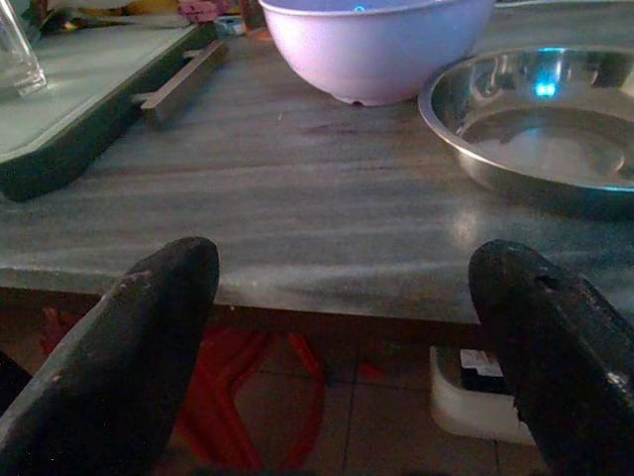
### Distance of the point at [174, 42] from the lens? Roughly is fine. Say it as you would aloud.
Fifteen inches

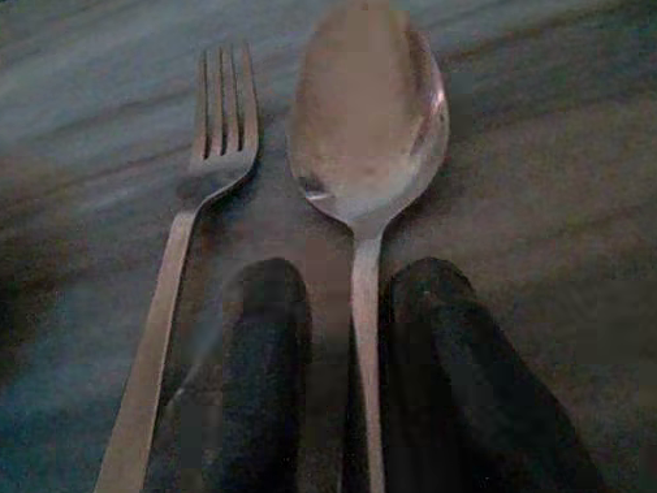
### Distance of the point at [9, 427] from the lens? Roughly is fine. Say it as you would aloud.
Four inches

